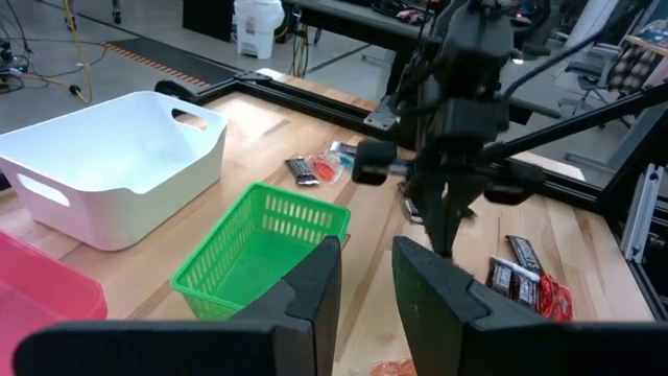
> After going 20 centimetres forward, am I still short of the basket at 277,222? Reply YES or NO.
YES.
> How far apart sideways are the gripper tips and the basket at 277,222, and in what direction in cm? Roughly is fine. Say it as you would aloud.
Left by eight centimetres.
